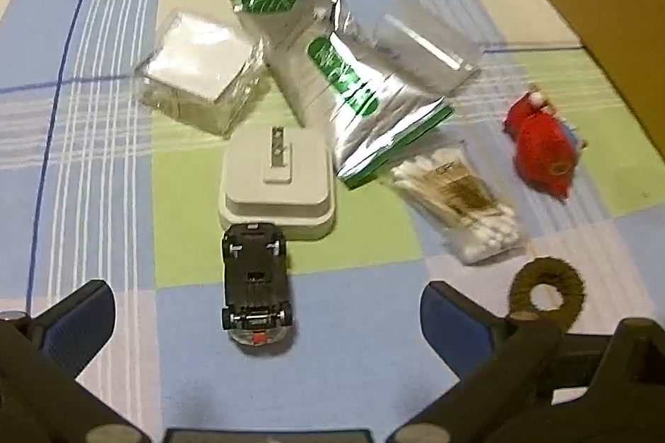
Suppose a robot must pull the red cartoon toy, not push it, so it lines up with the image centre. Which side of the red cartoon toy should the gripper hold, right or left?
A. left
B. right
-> A. left
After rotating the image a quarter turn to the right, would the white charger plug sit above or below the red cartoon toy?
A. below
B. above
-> B. above
